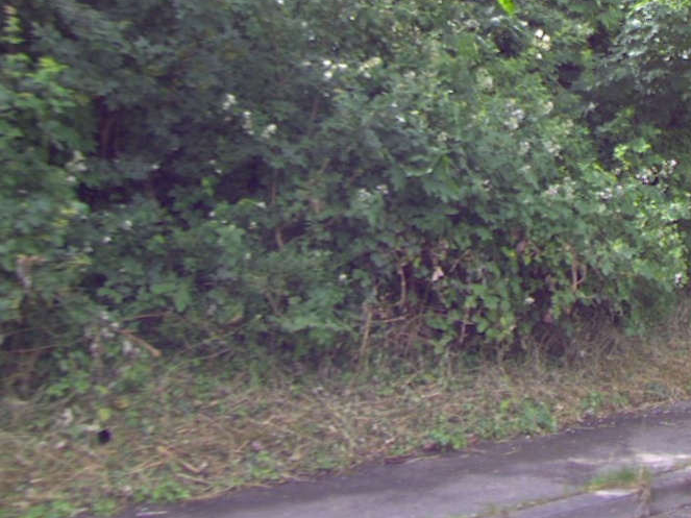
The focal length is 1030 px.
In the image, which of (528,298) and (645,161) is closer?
(528,298)

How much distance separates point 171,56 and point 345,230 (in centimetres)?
158

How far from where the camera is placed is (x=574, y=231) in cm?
737

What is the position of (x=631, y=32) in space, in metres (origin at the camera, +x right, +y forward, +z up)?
(2.55, 9.03, 1.94)

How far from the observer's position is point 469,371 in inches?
284

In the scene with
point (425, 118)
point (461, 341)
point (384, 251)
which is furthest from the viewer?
point (461, 341)

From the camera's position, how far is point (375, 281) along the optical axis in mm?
6999

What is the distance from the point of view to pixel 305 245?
754 centimetres

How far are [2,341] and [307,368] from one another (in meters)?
1.87

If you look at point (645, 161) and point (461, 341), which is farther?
point (645, 161)

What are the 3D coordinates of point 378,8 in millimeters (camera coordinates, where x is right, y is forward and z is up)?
(249, 7452, 1747)

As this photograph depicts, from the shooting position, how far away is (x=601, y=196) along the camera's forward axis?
747cm

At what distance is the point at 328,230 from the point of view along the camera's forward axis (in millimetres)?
6755

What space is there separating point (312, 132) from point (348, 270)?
0.92m

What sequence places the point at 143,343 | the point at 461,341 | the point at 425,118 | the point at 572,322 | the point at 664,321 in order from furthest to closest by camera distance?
the point at 664,321
the point at 572,322
the point at 461,341
the point at 425,118
the point at 143,343

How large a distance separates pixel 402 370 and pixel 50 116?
2848 millimetres

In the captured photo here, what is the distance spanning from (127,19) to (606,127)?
423 centimetres

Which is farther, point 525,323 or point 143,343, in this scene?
point 525,323

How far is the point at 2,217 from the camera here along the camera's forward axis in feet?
16.4

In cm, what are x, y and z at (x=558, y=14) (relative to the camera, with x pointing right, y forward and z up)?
(183, 873, 202)

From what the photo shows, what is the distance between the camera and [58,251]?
6.20m

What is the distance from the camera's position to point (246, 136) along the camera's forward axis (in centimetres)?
625

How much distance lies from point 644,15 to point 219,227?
4019 mm
